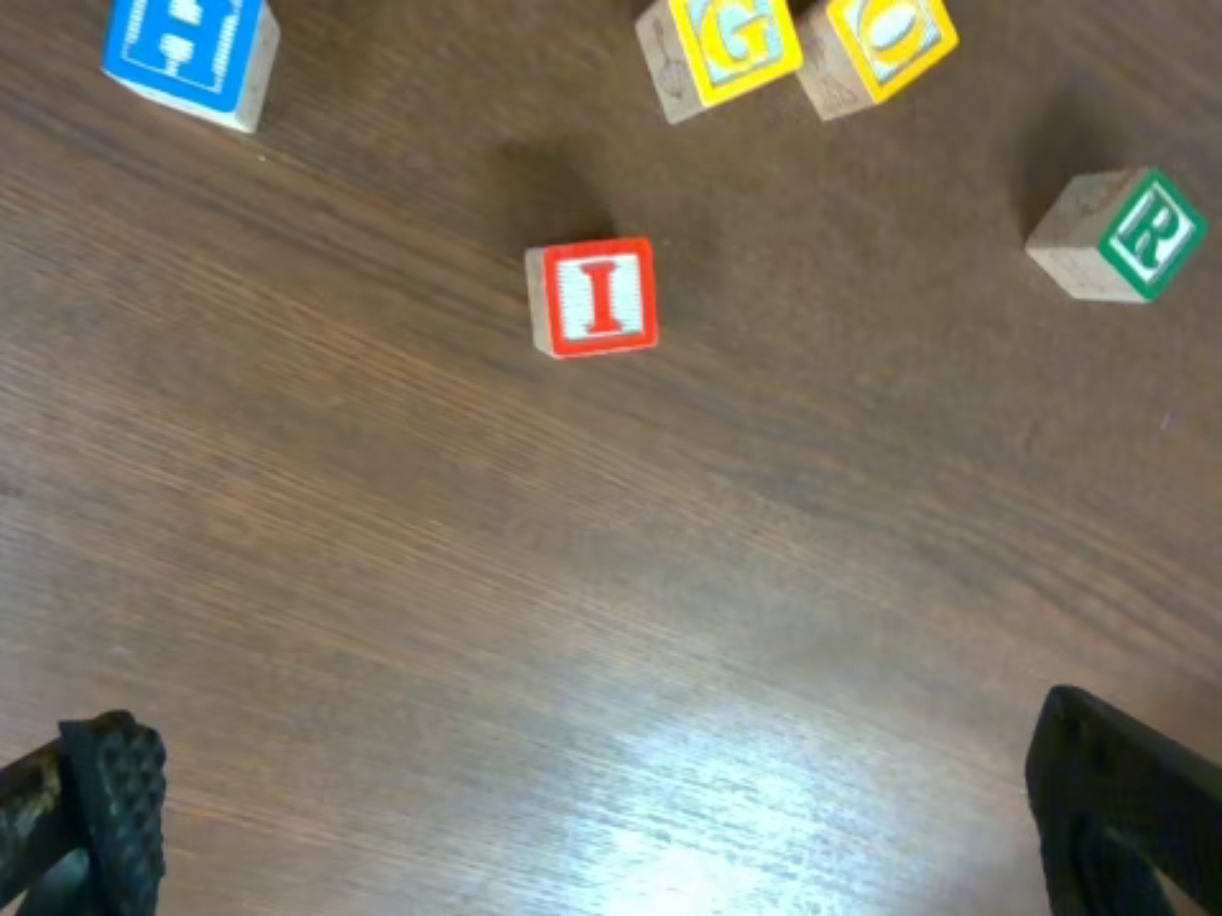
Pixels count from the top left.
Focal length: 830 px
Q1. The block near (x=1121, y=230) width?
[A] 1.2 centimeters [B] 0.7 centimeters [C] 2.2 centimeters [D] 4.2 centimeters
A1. [D]

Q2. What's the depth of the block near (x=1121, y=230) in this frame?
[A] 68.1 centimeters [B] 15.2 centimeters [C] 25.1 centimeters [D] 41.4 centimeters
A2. [C]

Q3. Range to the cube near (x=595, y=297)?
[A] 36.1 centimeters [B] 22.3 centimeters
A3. [B]

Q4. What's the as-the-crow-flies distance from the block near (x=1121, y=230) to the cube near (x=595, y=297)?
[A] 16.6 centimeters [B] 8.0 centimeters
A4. [A]

